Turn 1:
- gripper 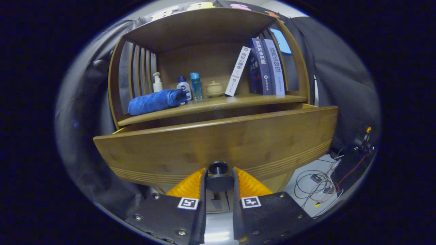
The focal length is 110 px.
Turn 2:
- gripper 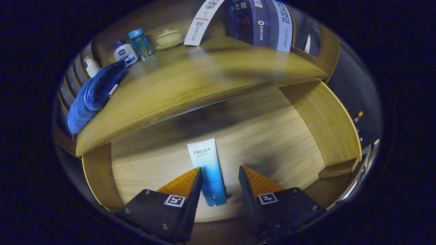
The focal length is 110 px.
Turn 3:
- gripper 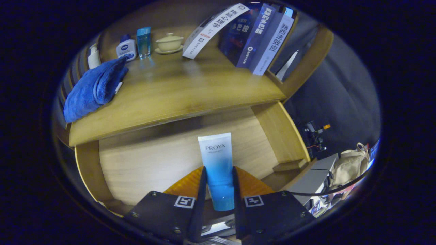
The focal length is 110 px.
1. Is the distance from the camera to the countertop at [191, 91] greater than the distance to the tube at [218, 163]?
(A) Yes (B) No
(A)
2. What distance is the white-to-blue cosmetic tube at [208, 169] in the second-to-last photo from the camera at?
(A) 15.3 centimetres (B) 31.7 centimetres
(A)
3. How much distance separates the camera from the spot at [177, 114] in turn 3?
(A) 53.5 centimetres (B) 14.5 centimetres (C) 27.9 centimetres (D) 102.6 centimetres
(B)
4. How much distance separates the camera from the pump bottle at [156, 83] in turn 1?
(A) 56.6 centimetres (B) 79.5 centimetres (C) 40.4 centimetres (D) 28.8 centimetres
(C)
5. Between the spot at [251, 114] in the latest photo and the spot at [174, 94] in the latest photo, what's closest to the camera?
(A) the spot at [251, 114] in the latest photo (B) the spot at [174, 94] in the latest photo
(B)
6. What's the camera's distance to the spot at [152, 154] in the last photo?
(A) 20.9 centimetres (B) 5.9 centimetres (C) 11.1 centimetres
(A)
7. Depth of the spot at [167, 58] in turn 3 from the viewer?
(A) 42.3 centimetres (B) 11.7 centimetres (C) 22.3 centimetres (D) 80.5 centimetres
(C)
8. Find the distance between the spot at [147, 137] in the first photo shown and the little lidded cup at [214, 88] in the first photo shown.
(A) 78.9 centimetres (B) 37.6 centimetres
(B)
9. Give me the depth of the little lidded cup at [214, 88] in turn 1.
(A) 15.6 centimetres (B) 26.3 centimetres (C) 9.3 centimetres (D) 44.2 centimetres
(D)
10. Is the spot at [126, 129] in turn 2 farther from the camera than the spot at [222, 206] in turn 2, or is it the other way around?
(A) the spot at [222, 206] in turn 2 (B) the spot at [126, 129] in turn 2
(A)
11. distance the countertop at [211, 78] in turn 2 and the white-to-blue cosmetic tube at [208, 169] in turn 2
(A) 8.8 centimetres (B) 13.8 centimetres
(B)
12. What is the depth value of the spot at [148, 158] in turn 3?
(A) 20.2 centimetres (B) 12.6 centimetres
(A)
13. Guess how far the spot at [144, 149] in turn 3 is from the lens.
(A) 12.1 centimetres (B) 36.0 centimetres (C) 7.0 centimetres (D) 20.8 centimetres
(D)
